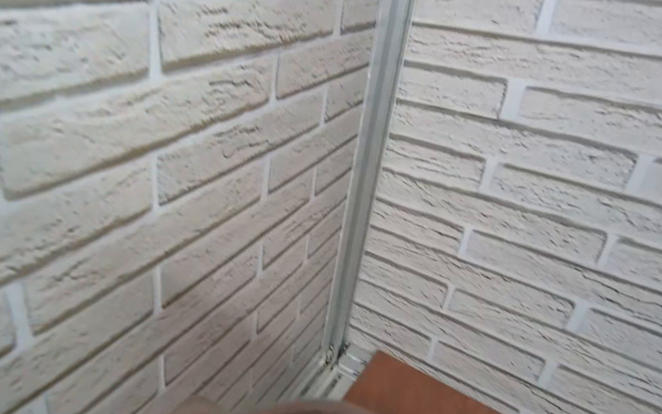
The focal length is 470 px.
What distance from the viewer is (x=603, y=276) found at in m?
0.640

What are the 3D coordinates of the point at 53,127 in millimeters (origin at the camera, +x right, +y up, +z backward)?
(-154, 41, -237)

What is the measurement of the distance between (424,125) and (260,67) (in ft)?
1.092

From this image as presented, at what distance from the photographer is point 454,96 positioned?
0.645m

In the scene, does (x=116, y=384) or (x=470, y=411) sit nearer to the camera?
(x=116, y=384)

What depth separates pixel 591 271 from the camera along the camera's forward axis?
2.113ft

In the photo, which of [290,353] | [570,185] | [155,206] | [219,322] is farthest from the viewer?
[290,353]

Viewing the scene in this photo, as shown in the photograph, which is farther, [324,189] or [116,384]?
[324,189]

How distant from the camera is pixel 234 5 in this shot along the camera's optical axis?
343 mm

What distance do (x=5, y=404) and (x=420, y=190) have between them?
570 mm

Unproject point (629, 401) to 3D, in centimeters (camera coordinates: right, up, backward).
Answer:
(37.1, -23.3, -67.2)

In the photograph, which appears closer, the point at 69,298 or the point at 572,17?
the point at 69,298

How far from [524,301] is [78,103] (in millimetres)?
624

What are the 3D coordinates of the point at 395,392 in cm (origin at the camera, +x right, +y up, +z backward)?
(9.1, -26.3, -73.1)

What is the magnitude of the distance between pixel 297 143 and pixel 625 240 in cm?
40.3

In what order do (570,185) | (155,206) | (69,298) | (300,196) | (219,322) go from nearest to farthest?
(69,298) < (155,206) < (219,322) < (300,196) < (570,185)

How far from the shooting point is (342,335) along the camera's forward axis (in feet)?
2.676

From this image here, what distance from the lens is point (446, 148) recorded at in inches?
26.44

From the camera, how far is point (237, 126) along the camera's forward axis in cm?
39.3

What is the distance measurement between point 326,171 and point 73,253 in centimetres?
37.6

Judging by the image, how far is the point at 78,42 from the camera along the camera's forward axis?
235 mm

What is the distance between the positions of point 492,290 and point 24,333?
23.90 inches

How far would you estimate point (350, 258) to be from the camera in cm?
75.7
